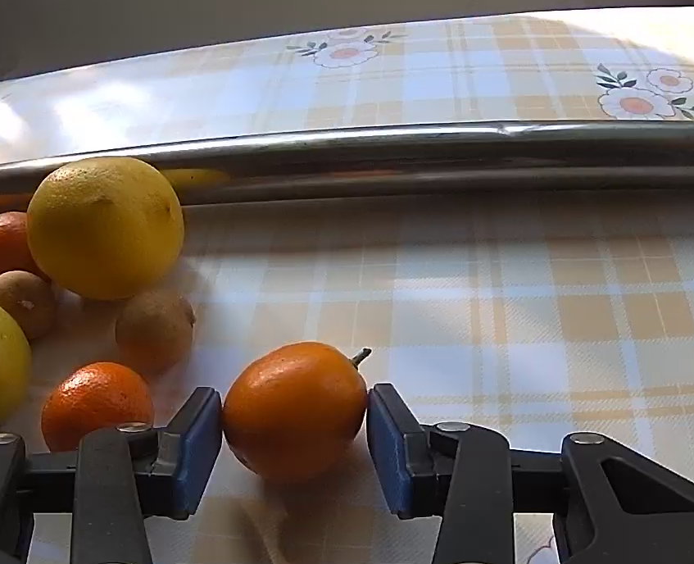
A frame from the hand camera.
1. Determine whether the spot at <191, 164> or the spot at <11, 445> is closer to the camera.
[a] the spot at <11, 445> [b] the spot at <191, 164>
[a]
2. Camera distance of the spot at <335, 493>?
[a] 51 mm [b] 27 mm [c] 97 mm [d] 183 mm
[d]
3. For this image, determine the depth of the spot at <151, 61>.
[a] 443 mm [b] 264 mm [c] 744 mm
[a]
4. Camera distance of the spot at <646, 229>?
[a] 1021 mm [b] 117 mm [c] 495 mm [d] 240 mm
[d]
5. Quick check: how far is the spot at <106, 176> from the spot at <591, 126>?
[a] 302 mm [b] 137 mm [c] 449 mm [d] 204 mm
[d]
